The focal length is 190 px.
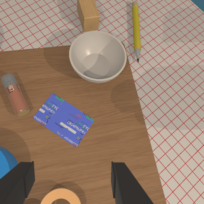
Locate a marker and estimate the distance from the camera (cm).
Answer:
[136, 29], 38.3 cm

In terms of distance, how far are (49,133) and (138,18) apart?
28.6cm

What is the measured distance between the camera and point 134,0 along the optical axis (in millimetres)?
425

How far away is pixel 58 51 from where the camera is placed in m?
0.36

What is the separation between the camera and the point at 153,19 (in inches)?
16.27

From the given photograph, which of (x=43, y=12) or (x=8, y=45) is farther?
(x=43, y=12)

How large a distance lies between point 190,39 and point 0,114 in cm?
39.0

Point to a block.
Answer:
(88, 15)

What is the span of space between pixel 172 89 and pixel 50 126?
0.23 m

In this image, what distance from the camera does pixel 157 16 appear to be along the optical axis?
0.42m

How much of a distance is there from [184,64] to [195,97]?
70 millimetres

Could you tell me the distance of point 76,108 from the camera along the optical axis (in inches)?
12.80

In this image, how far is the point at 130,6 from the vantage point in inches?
16.45

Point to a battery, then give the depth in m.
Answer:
(15, 95), 0.299 m

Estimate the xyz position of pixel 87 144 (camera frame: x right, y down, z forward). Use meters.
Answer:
(-0.023, 0.067, 0.309)

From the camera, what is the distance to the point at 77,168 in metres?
0.29

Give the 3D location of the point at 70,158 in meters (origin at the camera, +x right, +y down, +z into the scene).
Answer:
(-0.048, 0.088, 0.298)

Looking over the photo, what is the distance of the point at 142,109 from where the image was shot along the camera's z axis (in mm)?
341

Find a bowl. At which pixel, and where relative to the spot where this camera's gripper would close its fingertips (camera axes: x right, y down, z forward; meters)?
[97, 56], offset (0.008, -0.123, 0.253)

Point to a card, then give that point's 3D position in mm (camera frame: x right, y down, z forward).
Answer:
(63, 119), at (-62, 30, 316)
